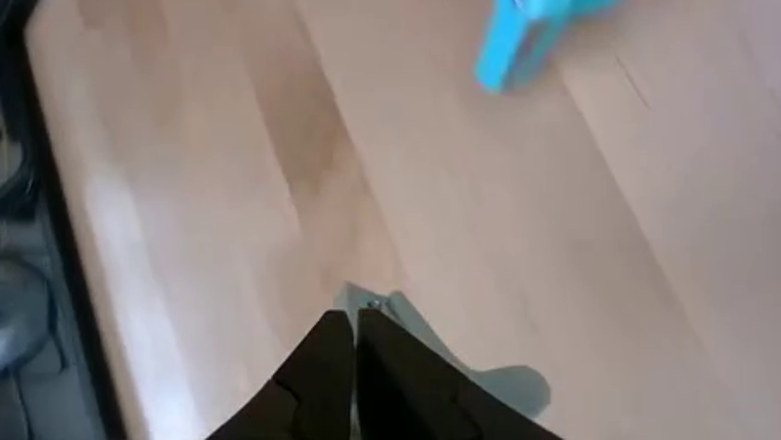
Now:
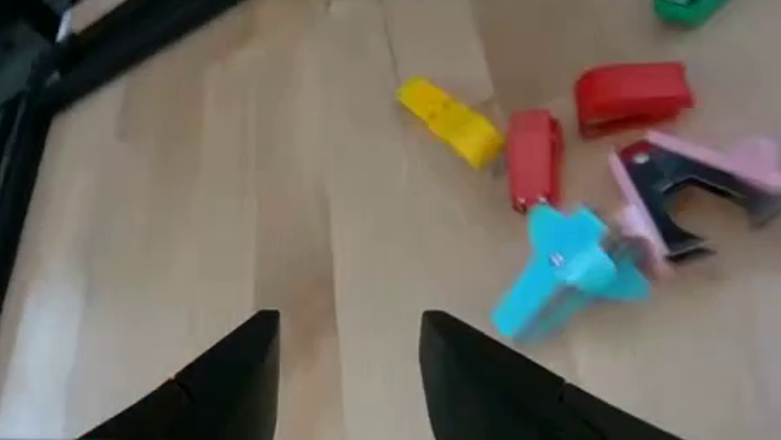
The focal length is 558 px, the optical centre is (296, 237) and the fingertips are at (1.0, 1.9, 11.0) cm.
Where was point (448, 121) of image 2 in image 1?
out of view
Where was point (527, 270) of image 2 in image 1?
[495, 17]
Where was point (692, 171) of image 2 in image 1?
out of view
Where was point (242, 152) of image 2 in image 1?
out of view
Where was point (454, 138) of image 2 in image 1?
out of view
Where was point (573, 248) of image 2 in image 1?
out of view
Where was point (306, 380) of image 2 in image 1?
[337, 192]
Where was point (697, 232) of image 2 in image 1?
out of view
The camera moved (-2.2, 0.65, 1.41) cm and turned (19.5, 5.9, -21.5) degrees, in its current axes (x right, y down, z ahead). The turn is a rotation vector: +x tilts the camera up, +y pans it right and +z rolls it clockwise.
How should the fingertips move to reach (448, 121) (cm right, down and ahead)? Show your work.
Match in image 1: out of view, so can't triangulate
Estimated depth ≈ 25.8 cm
Right of the camera = (x - centre x) * depth / focal length = (448 - 296) * 25.8 / 558 = 7.0 cm
Down from the camera = (y - centre y) * depth / focal length = (121 - 237) * 25.8 / 558 = -5.4 cm
From the fingertips = (right, down, depth) - fingertips = (7.0, -5.4, 25.8) - (1.0, 1.9, 11.0) = (6.0, -7.3, 14.8) cm
Is that point where the fingertips would close? no
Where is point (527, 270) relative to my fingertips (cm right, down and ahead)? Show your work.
Match in image 1: (495, 17)
Lens distortion: small
Corrected for the turn = (495, 17) rotated by (-19.5, -5.9, 21.5) degrees = (452, 286)
Shift in x = 452 - 527 = -75 px
Pixels from centre = 452 - 296 = 156 px
Depth = (focal length * move right - pixels from centre * move ahead) / shift = (558 * (-2.2) - 156 * 1.41) / (-75) = (-1227.6 - 219.96) / (-75) = -1447.56 / (-75) = 19.3 cm
Right of the camera = (x - centre x) * depth / focal length = (527 - 296) * 19.3 / 558 = 8.0 cm
Down from the camera = (y - centre y) * depth / focal length = (270 - 237) * 19.3 / 558 = 1.1 cm
From the fingertips = (right, down, depth) - fingertips = (8.0, 1.1, 19.3) - (1.0, 1.9, 11.0) = (7.0, -0.8, 8.3) cm
Is that point where the fingertips would close? no
